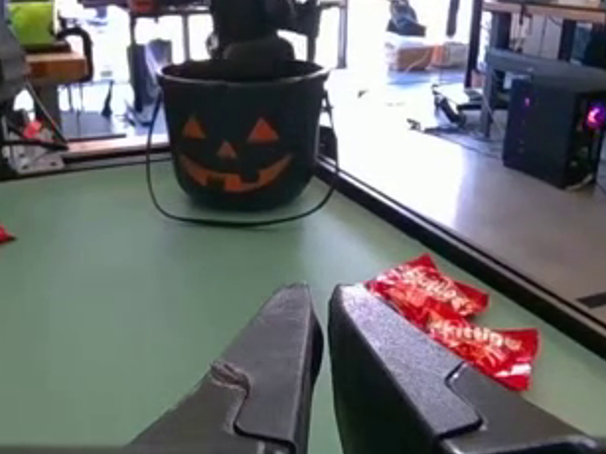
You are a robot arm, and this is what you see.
In the comparison between the spot at pixel (279, 374) and the spot at pixel (0, 40), the closer to the camera is the spot at pixel (279, 374).
The picture puts the spot at pixel (579, 372) at a depth of 41cm.
From the lens, the spot at pixel (275, 216) is about 63cm away.
Of the two, the spot at pixel (99, 190) and the spot at pixel (453, 123), the farther is the spot at pixel (453, 123).
